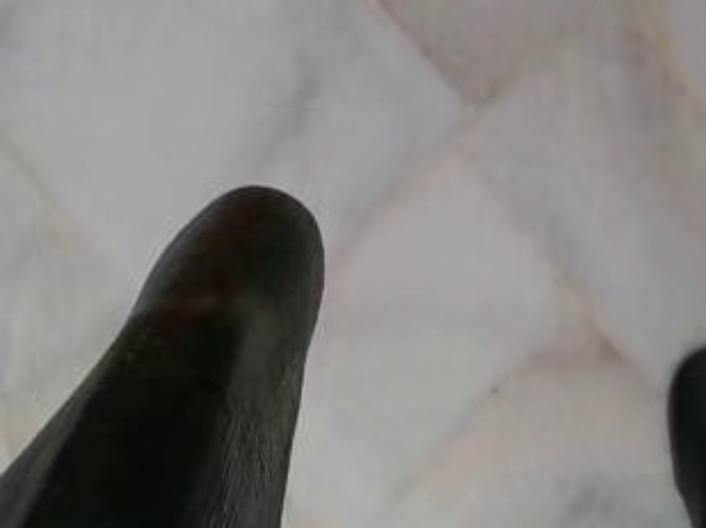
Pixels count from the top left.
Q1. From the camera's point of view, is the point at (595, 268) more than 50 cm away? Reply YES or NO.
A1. YES

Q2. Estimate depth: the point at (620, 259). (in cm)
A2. 62.6 cm

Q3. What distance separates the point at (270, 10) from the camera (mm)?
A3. 711 mm

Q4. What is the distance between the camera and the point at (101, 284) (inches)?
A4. 29.2 in

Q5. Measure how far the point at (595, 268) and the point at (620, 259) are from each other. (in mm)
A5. 18 mm

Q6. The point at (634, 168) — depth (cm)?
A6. 62.7 cm

